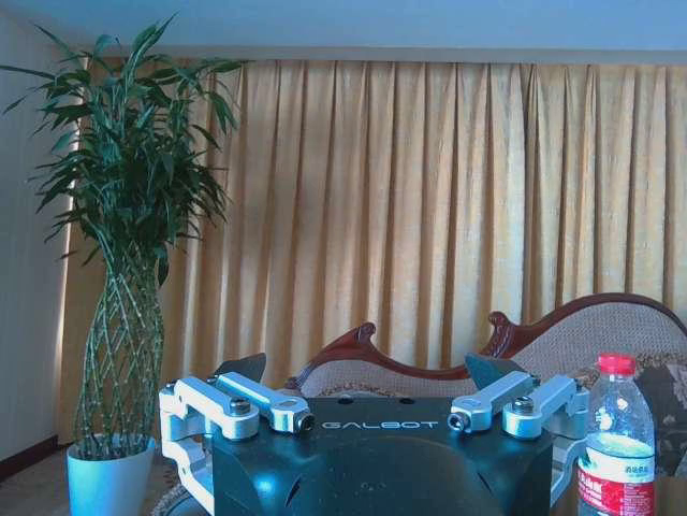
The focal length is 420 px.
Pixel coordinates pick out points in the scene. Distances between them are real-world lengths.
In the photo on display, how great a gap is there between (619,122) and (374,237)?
1516 mm

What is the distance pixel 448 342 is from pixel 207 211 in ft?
4.76

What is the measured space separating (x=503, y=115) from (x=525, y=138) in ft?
0.57

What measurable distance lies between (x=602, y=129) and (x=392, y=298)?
1.52m

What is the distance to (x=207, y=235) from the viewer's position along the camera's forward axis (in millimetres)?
2451

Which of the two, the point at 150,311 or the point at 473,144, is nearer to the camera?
the point at 150,311

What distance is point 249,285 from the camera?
2.43 metres

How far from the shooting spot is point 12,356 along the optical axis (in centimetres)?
213.6

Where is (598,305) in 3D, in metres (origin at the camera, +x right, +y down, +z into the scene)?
(1.069, 0.178, 1.773)

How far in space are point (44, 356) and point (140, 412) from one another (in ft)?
3.26

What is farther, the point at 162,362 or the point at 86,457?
the point at 162,362

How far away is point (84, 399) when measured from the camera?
166.7cm

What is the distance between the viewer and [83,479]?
160.4 centimetres

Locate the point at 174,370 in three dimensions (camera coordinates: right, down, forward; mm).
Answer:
(-972, 607, 2394)

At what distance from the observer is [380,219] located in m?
2.38

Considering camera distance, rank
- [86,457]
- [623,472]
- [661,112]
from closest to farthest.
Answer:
[623,472]
[86,457]
[661,112]

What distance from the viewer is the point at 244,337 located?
242.4cm

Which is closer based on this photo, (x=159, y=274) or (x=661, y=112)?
(x=159, y=274)

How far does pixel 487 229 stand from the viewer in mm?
2343

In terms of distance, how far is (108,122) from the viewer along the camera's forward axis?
1.65 meters

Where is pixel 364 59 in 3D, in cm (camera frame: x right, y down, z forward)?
(10.9, -116.5, 240.6)

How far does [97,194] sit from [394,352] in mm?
1622

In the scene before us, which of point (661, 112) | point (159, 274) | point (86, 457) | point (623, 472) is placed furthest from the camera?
point (661, 112)
